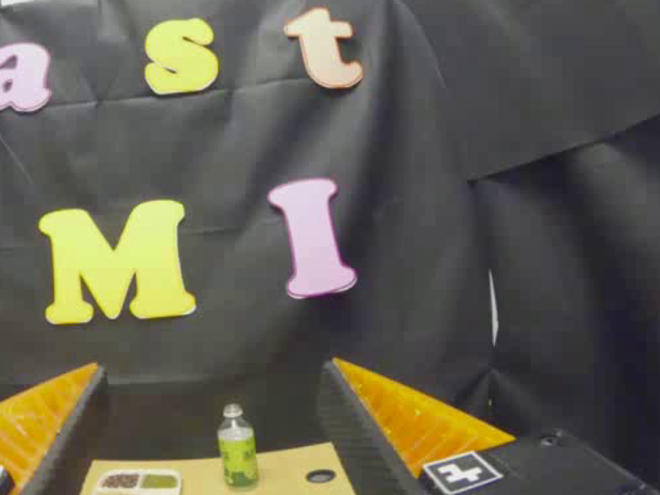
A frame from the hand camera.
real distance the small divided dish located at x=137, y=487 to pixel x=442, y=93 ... 52 in
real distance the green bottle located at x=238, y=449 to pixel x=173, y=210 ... 25 in
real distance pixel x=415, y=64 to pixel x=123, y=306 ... 43 in
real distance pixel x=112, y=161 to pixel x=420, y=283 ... 33 in
